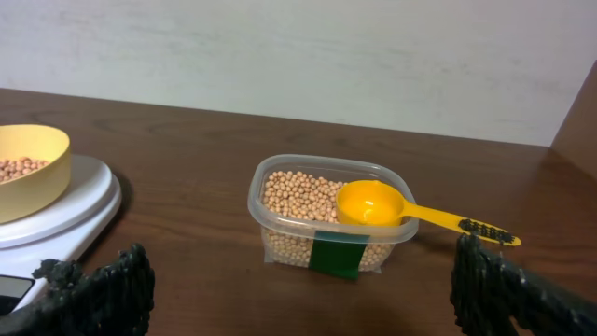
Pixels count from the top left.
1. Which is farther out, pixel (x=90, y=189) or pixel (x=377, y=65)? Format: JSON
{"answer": "pixel (x=377, y=65)"}
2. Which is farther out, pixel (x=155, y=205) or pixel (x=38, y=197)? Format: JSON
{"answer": "pixel (x=155, y=205)"}
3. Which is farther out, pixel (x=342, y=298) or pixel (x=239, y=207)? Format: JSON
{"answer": "pixel (x=239, y=207)"}
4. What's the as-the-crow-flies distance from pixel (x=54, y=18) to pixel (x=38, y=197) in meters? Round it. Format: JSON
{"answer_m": 0.43}
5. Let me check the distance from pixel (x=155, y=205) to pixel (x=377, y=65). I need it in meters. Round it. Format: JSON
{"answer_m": 0.45}
